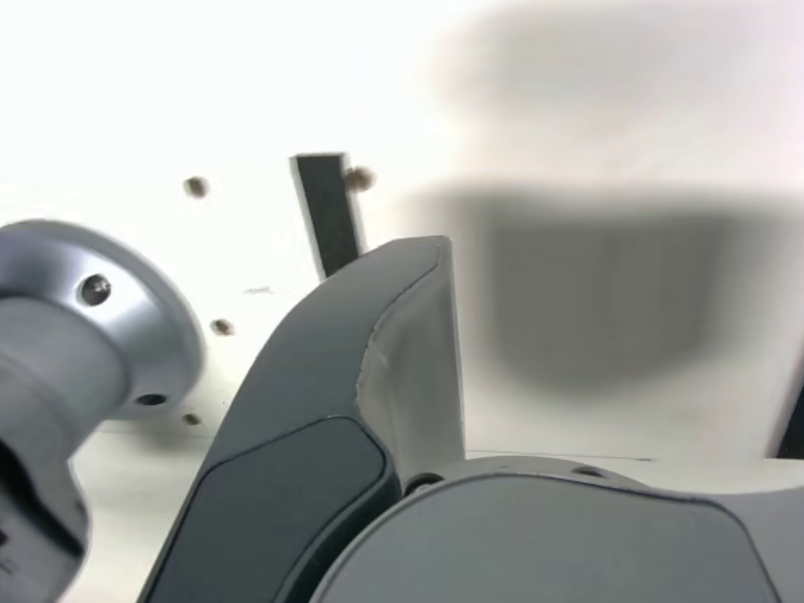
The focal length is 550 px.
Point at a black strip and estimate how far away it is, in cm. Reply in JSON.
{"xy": [319, 180], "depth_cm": 19.8}
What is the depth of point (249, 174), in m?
0.200
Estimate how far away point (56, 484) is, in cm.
20.0
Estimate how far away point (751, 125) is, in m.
0.169
